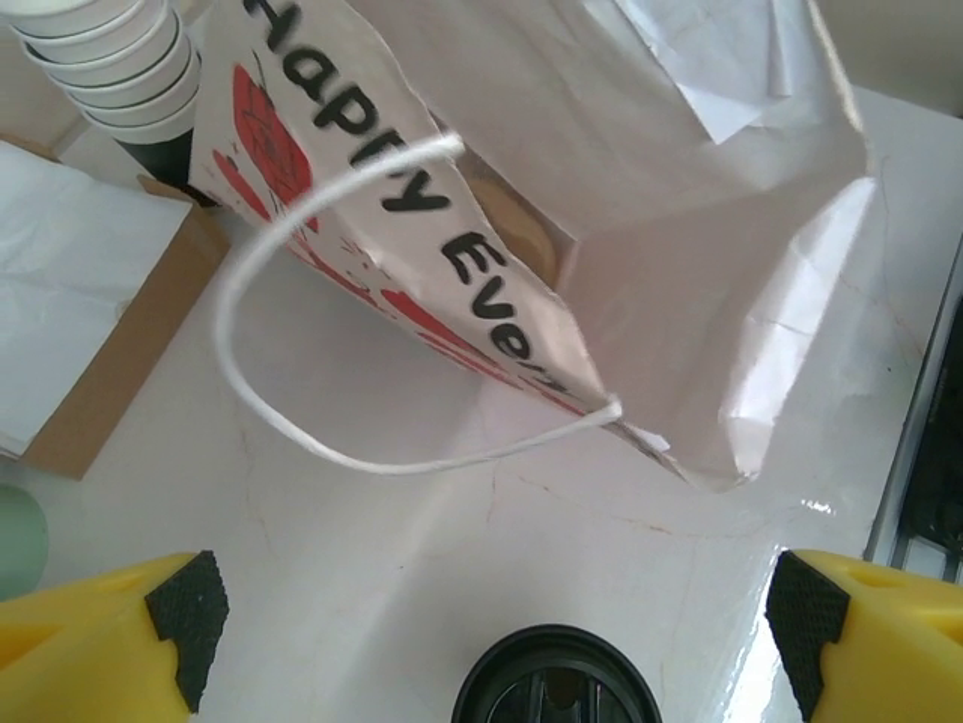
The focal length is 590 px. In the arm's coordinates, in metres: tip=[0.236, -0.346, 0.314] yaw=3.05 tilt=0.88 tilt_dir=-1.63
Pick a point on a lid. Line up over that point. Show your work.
Lid: at (555, 695)
Where the gripper would land: (510, 618)
Error right in the picture ≈ 0.020 m
Error up in the picture ≈ -0.031 m
Picture right, in the arm's axes = (cos(yaw), sin(yaw)) = (cos(3.05), sin(3.05)) = (-0.996, 0.091)
Picture up, in the arm's axes = (-sin(yaw), cos(yaw)) = (-0.091, -0.996)
Move = error right · picture right + error up · picture up = 0.020 · (-0.996, 0.091) + (-0.031) · (-0.091, -0.996) = (-0.017, 0.033) m
New position = tip + move = (0.236, -0.346) + (-0.017, 0.033) = (0.219, -0.313) m
Distance to move = √((-0.017)² + 0.033²) = 0.037 m
Lined up before the move (within 0.02 m)? 0.037 ≥ 0.02, so no
